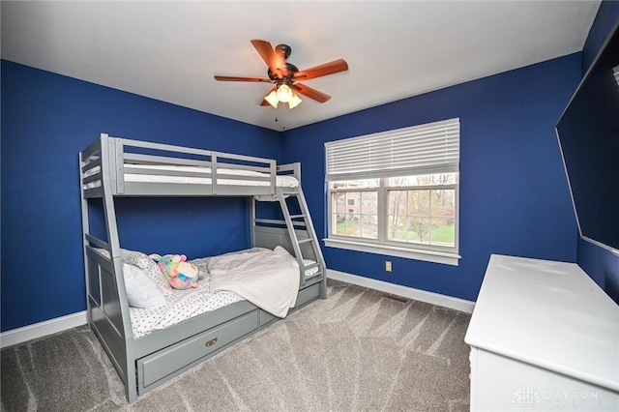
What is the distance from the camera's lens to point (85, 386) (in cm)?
164

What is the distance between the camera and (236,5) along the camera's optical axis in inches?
59.3

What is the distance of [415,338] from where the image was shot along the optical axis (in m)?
2.14

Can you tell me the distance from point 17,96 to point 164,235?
1719mm

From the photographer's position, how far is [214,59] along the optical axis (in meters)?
2.09

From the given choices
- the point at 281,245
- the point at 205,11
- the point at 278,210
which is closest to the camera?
the point at 205,11

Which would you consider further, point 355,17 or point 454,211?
point 454,211

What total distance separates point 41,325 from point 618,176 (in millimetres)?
3876

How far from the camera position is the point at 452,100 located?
2.63m

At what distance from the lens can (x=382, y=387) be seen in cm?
162

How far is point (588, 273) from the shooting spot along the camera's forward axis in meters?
1.67

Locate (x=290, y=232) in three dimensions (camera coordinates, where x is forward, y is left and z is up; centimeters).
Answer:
(277, 21, -29)

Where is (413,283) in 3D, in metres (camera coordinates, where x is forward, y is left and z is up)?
(2.95, -1.23, -0.92)

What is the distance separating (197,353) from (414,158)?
2.81 meters

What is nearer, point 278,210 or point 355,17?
point 355,17

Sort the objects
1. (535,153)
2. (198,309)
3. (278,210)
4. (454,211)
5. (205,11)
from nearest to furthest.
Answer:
(205,11) < (198,309) < (535,153) < (454,211) < (278,210)

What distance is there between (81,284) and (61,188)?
95 centimetres

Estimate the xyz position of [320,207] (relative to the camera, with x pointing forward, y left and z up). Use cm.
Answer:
(376, -17, -2)

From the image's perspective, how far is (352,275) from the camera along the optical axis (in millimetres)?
3459

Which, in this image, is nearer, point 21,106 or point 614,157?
point 614,157

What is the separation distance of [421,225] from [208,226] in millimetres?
2733

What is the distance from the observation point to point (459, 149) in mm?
2594

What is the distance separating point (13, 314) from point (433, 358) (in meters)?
3.47
